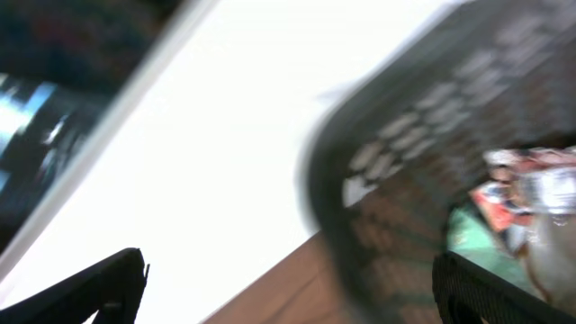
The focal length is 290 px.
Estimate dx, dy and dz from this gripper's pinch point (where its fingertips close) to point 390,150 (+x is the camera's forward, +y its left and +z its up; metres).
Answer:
(0.170, -0.092, 0.044)

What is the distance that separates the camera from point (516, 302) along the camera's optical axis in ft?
0.199

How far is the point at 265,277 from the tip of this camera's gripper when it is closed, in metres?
0.529

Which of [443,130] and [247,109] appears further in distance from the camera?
[247,109]

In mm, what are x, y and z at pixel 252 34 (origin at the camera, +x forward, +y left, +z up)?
(290, 38, 127)

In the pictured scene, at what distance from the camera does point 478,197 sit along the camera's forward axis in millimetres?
331

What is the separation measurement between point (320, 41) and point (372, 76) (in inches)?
3.67

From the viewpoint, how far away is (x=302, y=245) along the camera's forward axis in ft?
1.823

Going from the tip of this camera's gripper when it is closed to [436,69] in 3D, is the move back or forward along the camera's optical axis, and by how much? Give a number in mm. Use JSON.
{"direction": "forward", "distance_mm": 133}

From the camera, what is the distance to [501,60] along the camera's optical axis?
0.781 ft

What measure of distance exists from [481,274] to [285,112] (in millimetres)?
289

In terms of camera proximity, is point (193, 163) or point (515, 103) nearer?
point (515, 103)

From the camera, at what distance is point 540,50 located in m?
0.243

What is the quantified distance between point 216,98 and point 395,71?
0.612 ft

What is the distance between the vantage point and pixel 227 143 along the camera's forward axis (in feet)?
1.156

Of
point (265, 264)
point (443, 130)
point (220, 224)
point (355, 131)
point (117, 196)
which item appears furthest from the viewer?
point (265, 264)

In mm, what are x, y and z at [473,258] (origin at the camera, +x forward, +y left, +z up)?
(325, -206, -108)

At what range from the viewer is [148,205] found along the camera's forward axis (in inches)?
15.15

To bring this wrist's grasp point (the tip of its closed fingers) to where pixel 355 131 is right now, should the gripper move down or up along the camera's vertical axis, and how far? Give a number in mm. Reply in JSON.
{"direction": "up", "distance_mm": 59}

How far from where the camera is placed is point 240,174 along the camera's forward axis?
1.278 ft

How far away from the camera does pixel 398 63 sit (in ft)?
0.739

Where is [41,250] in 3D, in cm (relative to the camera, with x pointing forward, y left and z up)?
(39.5, 34.0, -12.1)

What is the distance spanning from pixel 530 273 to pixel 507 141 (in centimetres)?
13.3

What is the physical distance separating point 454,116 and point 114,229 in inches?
17.13

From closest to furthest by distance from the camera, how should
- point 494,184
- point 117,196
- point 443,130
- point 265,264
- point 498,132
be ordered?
point 443,130 → point 498,132 → point 494,184 → point 117,196 → point 265,264

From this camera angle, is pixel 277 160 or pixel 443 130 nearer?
pixel 443 130

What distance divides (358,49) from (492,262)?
275 mm
